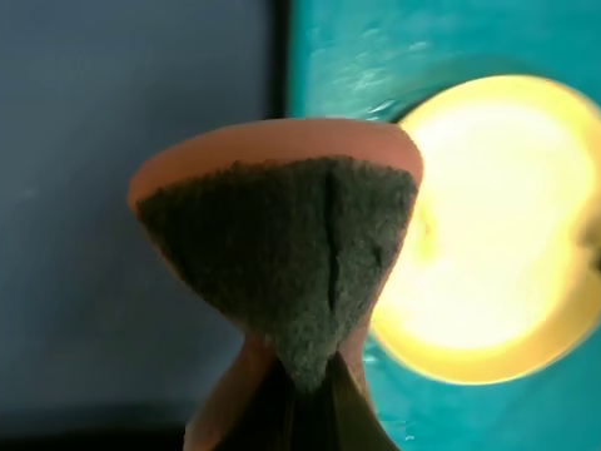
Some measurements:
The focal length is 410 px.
<question>the depth at the spot at pixel 476,406 (centimetres)?</question>
<answer>28.2 centimetres</answer>
<question>the depth at the sponge at pixel 279,238 (centimetres)?</question>
<answer>7.7 centimetres</answer>
<question>the depth at the spot at pixel 511,351 (centimetres)?</question>
<answer>27.7 centimetres</answer>
<question>the depth at the spot at pixel 401,48 (centimetres)?</question>
<answer>23.2 centimetres</answer>
<question>the depth at the spot at pixel 92,70 (centimetres)?</question>
<answer>20.9 centimetres</answer>
<question>the depth at the spot at pixel 123,129 (centimetres)?</question>
<answer>21.6 centimetres</answer>
